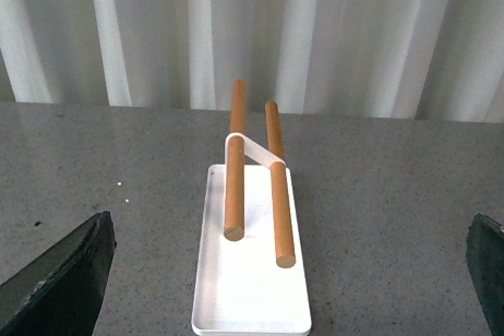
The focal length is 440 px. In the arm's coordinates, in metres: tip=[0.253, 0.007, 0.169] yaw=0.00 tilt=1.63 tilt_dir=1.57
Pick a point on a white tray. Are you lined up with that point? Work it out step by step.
White tray: at (248, 297)
Spot straight below the gripper: below the image
Error right in the image: about 0.002 m
Error up in the image: about 0.217 m
Image right, in the arm's axes = (cos(yaw), sin(yaw)) = (cos(0.00), sin(0.00)) = (1.000, 0.000)
Image up, in the arm's axes = (-sin(yaw), cos(yaw)) = (0.000, 1.000)
Move = error right * image right + error up * image up = 0.002 * (1.000, 0.000) + 0.217 * (0.000, 1.000) = (0.002, 0.217) m
Target = tip + move = (0.253, 0.007) + (0.002, 0.217) = (0.255, 0.224) m
Length of the move = sqrt(0.002^2 + 0.217^2) = 0.217 m
Lined up (within 0.02 m)? 0.217 >= 0.02, so no
